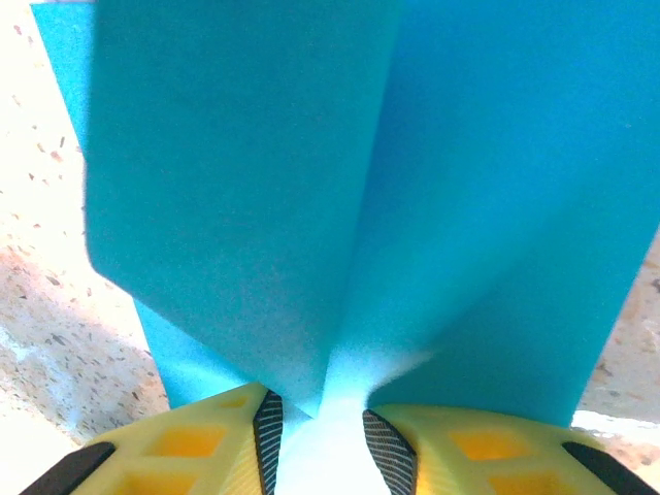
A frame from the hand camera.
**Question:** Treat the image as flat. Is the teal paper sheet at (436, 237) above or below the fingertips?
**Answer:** Above.

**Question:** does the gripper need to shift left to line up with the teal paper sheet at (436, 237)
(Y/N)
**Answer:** N.

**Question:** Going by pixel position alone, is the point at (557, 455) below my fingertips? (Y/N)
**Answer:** Y.

